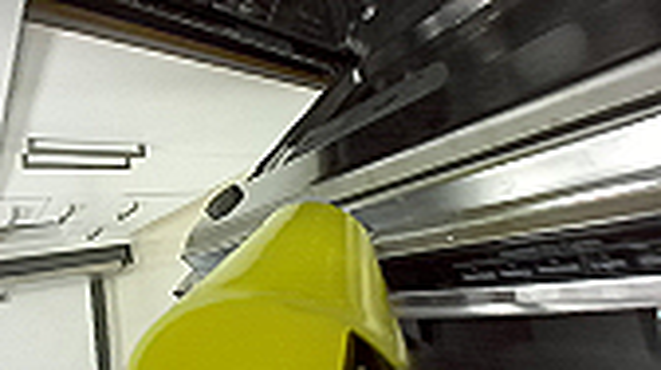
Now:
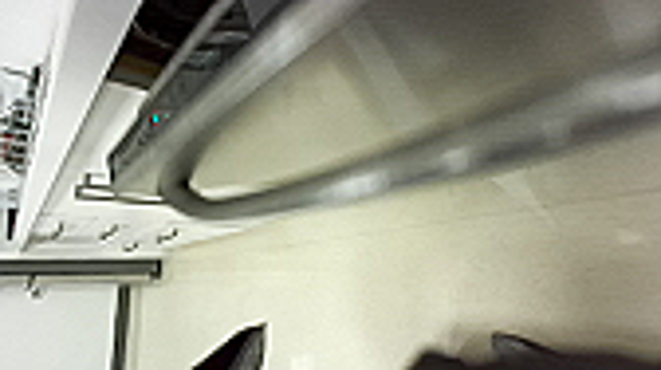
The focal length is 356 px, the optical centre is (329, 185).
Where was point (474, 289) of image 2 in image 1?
hidden
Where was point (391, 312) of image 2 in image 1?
hidden
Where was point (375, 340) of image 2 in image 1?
hidden
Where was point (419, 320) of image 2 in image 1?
hidden
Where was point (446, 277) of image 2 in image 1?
hidden
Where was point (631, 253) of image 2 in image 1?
hidden
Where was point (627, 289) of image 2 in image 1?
hidden
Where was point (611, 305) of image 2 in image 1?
hidden
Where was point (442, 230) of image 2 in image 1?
hidden
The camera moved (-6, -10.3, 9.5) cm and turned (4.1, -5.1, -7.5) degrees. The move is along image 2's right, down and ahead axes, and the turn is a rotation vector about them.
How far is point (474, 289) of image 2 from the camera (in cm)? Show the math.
Match in image 1: hidden, so can't triangulate
Estimated depth ≈ 86.1 cm
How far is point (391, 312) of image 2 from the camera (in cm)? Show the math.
Match in image 1: hidden, so can't triangulate
Estimated depth ≈ 104.1 cm
